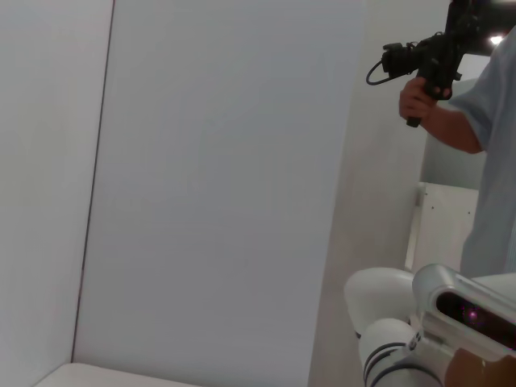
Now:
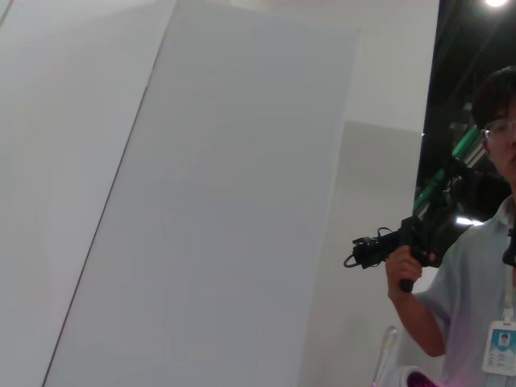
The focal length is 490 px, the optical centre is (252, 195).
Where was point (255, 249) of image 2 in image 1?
[284, 75]
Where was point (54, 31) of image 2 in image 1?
out of view
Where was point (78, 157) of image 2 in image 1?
out of view
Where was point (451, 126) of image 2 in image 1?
out of view
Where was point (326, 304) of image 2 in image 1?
[353, 110]
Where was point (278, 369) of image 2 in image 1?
[314, 196]
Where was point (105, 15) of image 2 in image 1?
out of view
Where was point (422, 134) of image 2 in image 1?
out of view
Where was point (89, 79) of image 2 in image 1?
out of view
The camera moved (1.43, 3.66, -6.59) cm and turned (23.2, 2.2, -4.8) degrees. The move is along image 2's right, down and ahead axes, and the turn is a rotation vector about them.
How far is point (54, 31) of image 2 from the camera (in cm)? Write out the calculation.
Match in image 1: out of view, so can't triangulate
Estimated depth ≈ 55.0 cm
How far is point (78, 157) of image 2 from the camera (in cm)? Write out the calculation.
Match in image 1: out of view, so can't triangulate
Estimated depth ≈ 66.1 cm
